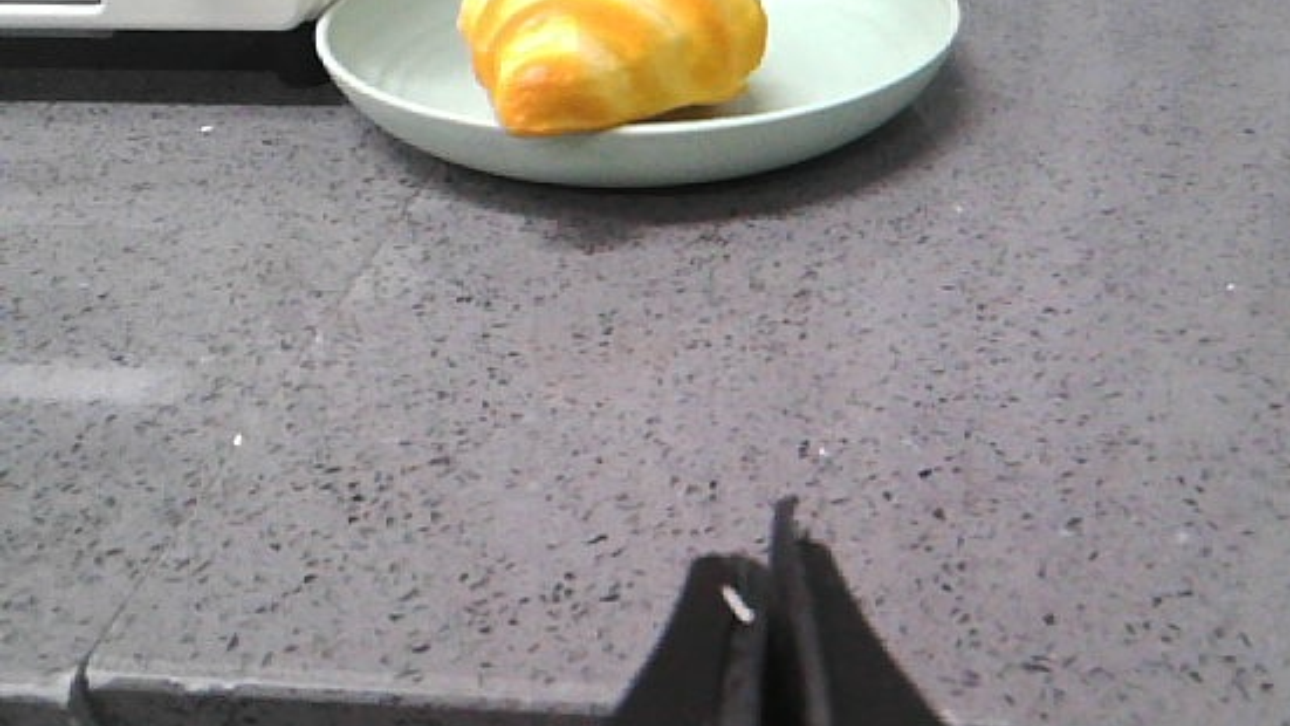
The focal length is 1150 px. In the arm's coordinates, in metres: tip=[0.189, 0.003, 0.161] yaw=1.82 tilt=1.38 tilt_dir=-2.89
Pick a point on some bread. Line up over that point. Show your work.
Bread: at (616, 17)
Where the gripper would land: below the image
Error right in the image ≈ -0.034 m
Error up in the image ≈ 0.192 m
Image right, in the arm's axes = (cos(yaw), sin(yaw)) = (cos(1.82), sin(1.82)) = (-0.247, 0.969)
Image up, in the arm's axes = (-sin(yaw), cos(yaw)) = (-0.969, -0.247)
Move = error right * image right + error up * image up = -0.034 * (-0.247, 0.969) + 0.192 * (-0.969, -0.247) = (-0.178, -0.080) m
Target = tip + move = (0.189, 0.003) + (-0.178, -0.080) = (0.011, -0.077) m
Length of the move = sqrt((-0.178)^2 + (-0.080)^2) = 0.195 m
Lined up to begin with (within 0.02 m)? 0.195 >= 0.02, so no
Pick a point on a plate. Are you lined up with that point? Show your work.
Plate: at (860, 17)
Where the gripper would land: below the image
Error right in the image ≈ 0.036 m
Error up in the image ≈ 0.315 m
Image right, in the arm's axes = (cos(yaw), sin(yaw)) = (cos(1.82), sin(1.82)) = (-0.247, 0.969)
Image up, in the arm's axes = (-sin(yaw), cos(yaw)) = (-0.969, -0.247)
Move = error right * image right + error up * image up = 0.036 * (-0.247, 0.969) + 0.315 * (-0.969, -0.247) = (-0.314, -0.043) m
Target = tip + move = (0.189, 0.003) + (-0.314, -0.043) = (-0.125, -0.040) m
Length of the move = sqrt((-0.314)^2 + (-0.043)^2) = 0.317 m
Lined up (within 0.02 m)? 0.317 >= 0.02, so no
